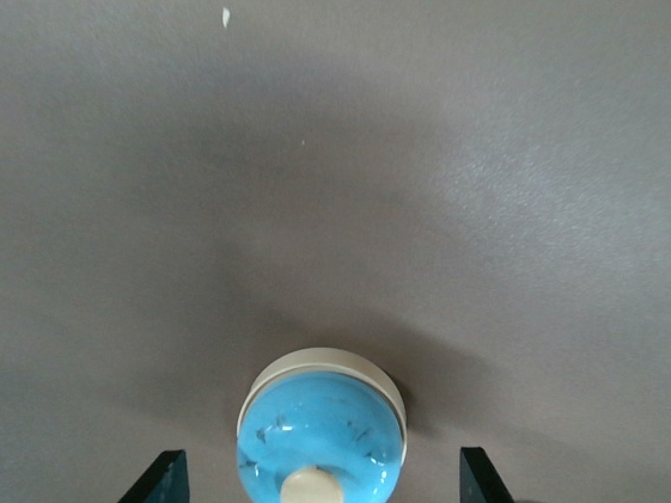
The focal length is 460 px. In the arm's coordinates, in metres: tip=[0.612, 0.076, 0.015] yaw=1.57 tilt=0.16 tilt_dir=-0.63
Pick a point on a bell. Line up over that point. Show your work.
Bell: pixel (318, 454)
Where the gripper would land: (323, 456)
Gap right in the image ≈ 0.001 m
Gap up in the image ≈ 0.012 m
Image right, in the arm's axes = (cos(yaw), sin(yaw)) = (cos(1.57), sin(1.57)) = (0.001, 1.000)
Image up, in the arm's axes = (-sin(yaw), cos(yaw)) = (-1.000, 0.001)
Move = gap right × image right + gap up × image up = 0.001 × (0.001, 1.000) + 0.012 × (-1.000, 0.001) = (-0.012, 0.001) m
Target = tip + move = (0.612, 0.076) + (-0.012, 0.001) = (0.600, 0.077) m
Distance to move = √((-0.012)² + 0.001²) = 0.012 m
Lined up to begin with (within 0.02 m)? 0.012 < 0.02, so yes
